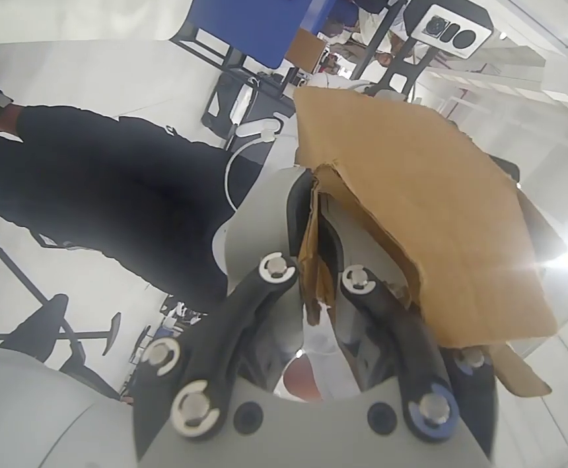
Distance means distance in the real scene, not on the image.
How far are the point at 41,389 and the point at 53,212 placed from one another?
0.519 m

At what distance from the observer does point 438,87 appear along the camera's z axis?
6.484m

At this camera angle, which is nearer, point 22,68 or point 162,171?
point 162,171

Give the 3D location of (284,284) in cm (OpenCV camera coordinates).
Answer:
(0.0, 1.4, 8.7)

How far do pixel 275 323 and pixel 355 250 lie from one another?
3.4 centimetres

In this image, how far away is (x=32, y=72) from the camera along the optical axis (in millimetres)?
1107

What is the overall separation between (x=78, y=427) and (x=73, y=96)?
1.491 m

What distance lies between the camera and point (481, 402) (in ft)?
0.212

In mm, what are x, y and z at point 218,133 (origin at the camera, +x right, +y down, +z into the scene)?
(-717, -1092, 3433)

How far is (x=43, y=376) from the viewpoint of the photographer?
14.28 inches

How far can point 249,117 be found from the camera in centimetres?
329.1

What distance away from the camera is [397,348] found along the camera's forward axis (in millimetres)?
72

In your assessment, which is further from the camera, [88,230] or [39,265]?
[39,265]

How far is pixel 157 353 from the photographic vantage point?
7.6cm

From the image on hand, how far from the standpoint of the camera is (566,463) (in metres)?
3.850

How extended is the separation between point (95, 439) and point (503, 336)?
1.250 ft

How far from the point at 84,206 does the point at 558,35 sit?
253.78 inches

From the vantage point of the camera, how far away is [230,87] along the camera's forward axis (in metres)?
3.019

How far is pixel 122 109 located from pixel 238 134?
1744mm

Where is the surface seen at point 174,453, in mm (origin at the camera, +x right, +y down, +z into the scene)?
(-19, 39, 60)

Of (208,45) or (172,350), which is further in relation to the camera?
(208,45)

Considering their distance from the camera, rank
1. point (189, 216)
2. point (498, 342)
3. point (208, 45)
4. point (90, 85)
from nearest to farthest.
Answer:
point (498, 342) → point (189, 216) → point (90, 85) → point (208, 45)

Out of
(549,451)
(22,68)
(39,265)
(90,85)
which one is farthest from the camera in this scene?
(549,451)
